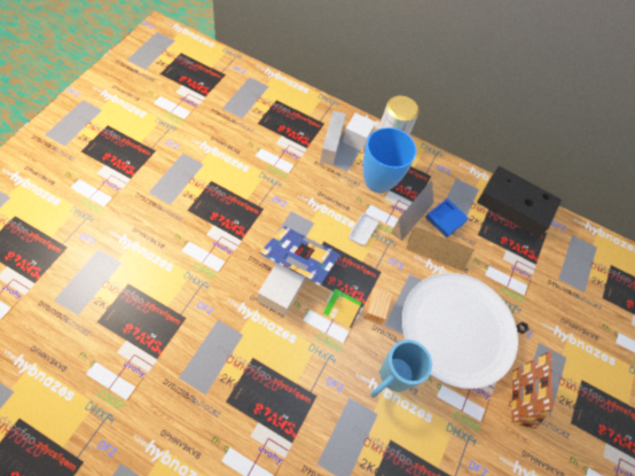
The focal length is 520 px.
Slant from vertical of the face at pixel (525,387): 0°
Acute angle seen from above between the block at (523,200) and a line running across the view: 32°
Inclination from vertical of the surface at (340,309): 59°
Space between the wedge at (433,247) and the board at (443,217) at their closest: 27 mm
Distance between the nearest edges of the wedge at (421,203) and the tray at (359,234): 31 mm
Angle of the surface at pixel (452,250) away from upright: 37°
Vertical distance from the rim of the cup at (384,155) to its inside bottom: 114 mm
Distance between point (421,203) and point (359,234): 140 mm
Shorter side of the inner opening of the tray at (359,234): 34 mm
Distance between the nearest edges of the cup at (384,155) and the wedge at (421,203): 46 mm
